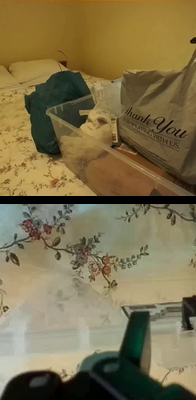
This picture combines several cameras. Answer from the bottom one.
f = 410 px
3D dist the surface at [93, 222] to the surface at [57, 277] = 0.072 m
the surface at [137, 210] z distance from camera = 0.456 m
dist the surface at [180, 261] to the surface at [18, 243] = 0.180 m
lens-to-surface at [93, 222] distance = 0.454 m
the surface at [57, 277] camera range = 0.465 m
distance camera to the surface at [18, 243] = 0.453 m
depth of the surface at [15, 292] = 0.465 m
